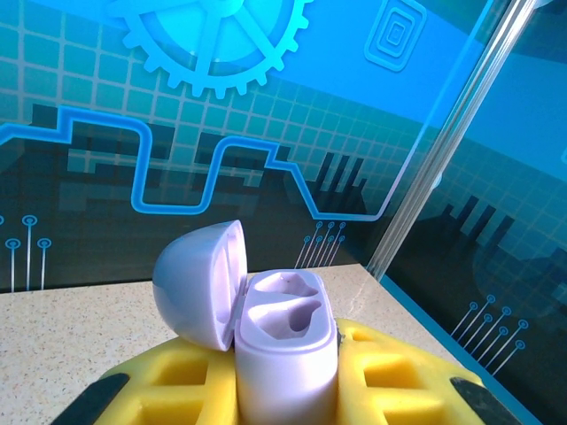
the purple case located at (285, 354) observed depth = 5.9 cm
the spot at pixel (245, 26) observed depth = 48.9 cm
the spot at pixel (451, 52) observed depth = 70.4 cm
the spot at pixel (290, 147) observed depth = 63.8 cm
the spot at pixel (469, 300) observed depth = 78.4 cm
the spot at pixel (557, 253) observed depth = 65.0 cm
